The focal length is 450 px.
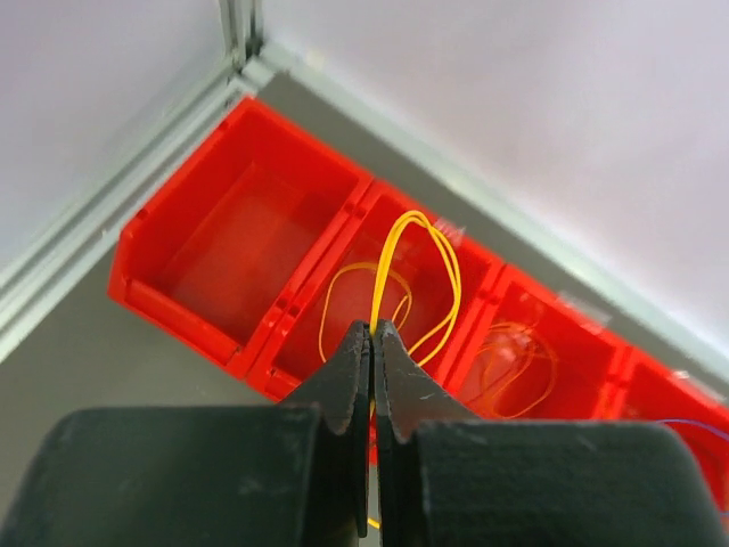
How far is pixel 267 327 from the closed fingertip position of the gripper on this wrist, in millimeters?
170

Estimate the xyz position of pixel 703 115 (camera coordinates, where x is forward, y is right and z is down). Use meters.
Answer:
(0.298, 0.226, -0.108)

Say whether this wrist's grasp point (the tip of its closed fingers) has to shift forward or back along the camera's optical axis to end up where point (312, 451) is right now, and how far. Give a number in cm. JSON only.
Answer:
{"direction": "back", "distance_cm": 11.2}

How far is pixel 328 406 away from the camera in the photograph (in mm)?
79

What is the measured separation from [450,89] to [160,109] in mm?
278

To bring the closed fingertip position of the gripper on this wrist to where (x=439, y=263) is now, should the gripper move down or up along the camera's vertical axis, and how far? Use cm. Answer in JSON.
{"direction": "up", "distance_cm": 2.8}

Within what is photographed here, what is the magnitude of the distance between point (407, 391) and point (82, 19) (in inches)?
14.01

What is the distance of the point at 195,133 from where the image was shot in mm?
432

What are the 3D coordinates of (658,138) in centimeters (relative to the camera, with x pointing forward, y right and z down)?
(32.9, 21.6, -10.1)

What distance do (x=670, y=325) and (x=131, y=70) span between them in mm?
576

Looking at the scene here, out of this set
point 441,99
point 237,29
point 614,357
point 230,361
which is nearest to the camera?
point 230,361

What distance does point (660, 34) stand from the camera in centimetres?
27.5

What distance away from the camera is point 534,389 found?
39.8 cm

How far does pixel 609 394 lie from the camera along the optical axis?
0.339m

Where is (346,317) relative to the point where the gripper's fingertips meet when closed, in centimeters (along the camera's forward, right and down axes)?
(24.2, -2.2, 1.9)

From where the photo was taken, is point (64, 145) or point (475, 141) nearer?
point (64, 145)

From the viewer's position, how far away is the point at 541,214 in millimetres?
465

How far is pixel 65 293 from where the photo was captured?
35.1cm

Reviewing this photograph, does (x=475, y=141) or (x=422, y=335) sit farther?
(x=475, y=141)

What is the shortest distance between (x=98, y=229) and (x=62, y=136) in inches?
3.04

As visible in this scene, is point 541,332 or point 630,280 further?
point 630,280

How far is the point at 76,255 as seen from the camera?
1.192 ft

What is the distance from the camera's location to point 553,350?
39.9 centimetres

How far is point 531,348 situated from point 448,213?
152 mm

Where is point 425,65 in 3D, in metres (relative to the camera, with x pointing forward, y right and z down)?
(0.394, 0.049, -0.186)

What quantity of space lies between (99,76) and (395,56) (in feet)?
0.807

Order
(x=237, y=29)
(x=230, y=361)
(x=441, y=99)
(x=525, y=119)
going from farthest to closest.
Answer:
1. (x=237, y=29)
2. (x=441, y=99)
3. (x=525, y=119)
4. (x=230, y=361)
